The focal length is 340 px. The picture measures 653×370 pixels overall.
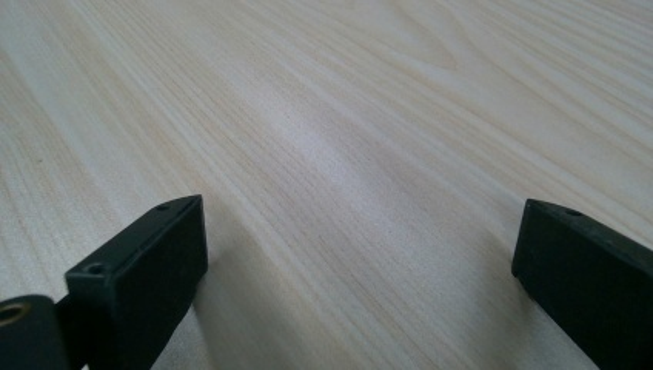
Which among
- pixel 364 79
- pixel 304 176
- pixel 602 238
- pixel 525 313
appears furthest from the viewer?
pixel 364 79

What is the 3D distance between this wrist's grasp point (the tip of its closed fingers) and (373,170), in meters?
0.014

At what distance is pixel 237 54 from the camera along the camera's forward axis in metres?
0.140

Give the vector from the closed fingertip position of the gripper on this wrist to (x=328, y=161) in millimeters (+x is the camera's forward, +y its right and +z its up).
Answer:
(3, -8, 15)

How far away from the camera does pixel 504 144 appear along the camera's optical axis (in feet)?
0.387

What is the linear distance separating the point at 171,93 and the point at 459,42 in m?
0.121

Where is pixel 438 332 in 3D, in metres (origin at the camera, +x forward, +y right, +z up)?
(0.089, 0.030, -0.040)

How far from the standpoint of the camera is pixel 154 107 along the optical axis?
0.127 metres

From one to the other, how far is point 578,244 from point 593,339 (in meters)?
0.018

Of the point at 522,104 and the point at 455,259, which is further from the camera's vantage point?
the point at 522,104

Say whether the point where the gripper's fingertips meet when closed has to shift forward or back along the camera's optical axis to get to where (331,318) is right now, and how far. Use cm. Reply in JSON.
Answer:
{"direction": "back", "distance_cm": 2.1}

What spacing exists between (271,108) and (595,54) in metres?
0.135

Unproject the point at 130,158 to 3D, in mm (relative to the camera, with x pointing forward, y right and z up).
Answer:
(116, -68, 9)

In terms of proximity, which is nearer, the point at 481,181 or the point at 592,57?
the point at 481,181

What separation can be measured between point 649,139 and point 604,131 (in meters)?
0.014

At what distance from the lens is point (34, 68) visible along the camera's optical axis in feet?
0.450

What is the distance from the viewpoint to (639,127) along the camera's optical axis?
0.121 meters

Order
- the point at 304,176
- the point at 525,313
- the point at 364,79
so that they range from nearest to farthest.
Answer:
the point at 525,313 → the point at 304,176 → the point at 364,79

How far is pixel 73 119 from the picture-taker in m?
0.125

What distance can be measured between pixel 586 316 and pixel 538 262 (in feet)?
0.047

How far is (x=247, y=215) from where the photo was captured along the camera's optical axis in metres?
0.106

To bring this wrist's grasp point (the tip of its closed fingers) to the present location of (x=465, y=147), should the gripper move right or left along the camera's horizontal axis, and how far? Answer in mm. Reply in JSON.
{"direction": "right", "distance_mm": 40}

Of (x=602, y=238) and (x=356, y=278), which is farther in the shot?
(x=356, y=278)

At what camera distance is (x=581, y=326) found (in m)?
0.065

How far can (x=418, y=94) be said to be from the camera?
0.129m

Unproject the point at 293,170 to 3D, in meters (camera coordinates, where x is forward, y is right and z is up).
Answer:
(0.113, -0.011, 0.005)
